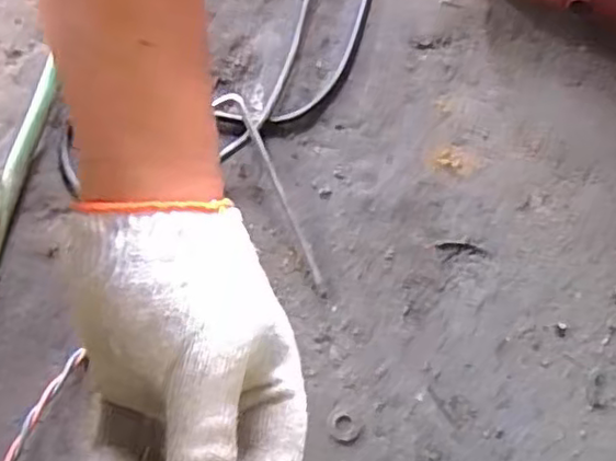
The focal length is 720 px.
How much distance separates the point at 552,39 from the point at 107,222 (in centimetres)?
48.3

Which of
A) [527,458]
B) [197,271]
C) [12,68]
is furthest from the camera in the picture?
[12,68]

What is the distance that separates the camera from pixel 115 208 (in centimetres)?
27.5

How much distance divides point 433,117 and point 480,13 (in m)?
0.109

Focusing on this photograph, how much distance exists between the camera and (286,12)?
0.633 meters

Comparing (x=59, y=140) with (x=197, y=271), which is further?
(x=59, y=140)

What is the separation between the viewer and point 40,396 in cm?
51.6

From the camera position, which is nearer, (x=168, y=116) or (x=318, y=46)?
(x=168, y=116)

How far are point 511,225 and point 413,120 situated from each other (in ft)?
0.380

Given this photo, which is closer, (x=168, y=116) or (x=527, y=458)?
(x=168, y=116)

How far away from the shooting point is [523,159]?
2.000 ft

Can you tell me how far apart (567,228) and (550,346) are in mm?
98

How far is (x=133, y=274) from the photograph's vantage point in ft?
0.870

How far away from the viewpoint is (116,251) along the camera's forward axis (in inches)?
10.70

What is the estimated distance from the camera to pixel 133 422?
1.004 ft

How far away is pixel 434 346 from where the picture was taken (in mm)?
557

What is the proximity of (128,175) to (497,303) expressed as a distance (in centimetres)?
37.2

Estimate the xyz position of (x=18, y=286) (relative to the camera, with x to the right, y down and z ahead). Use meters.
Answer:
(-0.226, 0.043, 0.542)

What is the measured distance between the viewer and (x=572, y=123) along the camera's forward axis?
24.45 inches

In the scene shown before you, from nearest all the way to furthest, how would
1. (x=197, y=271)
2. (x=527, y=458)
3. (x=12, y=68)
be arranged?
(x=197, y=271) → (x=527, y=458) → (x=12, y=68)

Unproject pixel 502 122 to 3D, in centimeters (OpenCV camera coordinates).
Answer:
(16.0, -9.0, 62.0)

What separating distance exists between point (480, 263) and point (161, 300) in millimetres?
371

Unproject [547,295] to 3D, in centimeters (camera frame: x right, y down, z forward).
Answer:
(18.4, 5.0, 57.5)
